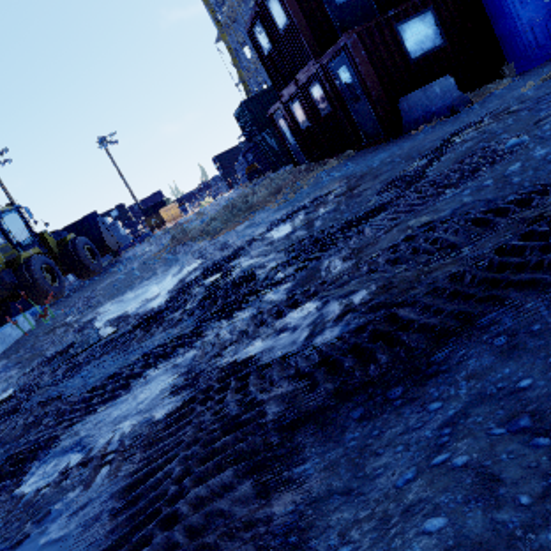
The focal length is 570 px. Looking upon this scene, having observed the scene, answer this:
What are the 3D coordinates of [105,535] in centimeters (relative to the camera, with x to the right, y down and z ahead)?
(-64, 99, 218)

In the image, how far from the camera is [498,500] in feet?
4.72

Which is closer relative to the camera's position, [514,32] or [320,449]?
[320,449]

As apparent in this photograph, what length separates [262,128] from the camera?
37.8 metres

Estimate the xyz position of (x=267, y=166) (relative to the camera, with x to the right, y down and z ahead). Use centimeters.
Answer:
(-47, -821, 4282)

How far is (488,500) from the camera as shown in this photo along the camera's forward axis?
4.77 feet

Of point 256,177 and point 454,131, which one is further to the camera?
point 256,177

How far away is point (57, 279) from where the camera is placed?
22.7m

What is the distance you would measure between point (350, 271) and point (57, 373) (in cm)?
400

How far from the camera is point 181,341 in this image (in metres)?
4.62

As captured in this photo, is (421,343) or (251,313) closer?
(421,343)

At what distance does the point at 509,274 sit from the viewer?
260 cm

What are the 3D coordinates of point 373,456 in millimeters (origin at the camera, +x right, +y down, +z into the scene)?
(372, 676, 2094)

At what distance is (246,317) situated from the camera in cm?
449

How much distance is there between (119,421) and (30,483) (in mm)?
589

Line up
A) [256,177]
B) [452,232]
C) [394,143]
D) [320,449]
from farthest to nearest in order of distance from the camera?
[256,177]
[394,143]
[452,232]
[320,449]

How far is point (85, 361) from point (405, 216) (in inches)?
154

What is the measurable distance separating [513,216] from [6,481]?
3547mm

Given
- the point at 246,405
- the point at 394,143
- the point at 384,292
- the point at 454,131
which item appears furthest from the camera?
the point at 394,143

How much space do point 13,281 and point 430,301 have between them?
20.8 meters

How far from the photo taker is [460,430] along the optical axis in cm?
190

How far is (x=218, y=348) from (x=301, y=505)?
83.7 inches

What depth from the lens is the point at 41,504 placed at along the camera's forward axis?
3.01 m
